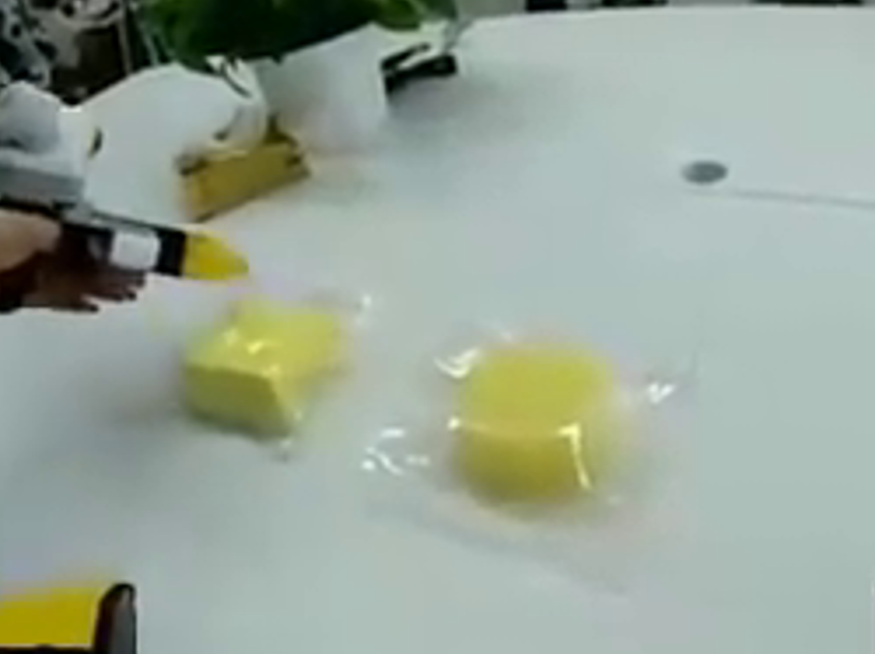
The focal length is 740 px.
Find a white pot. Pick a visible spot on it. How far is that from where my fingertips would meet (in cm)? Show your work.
Where the fingertips would meet: at (568, 569), depth ≈ 12.8 cm
White pot: at (327, 89), depth ≈ 78.2 cm
Forward = object depth - fingertip depth = 78.2 - 12.8 = 65.4 cm
Right of the fingertips ≈ -20.8 cm
Down from the fingertips ≈ -25.2 cm
Distance = √(forward² + right² + down²) = √(65.4² + (-20.8)² + (-25.2)²) = 73.1 cm
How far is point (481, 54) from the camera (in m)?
1.07
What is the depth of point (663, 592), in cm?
28.3
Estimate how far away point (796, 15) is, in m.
0.97
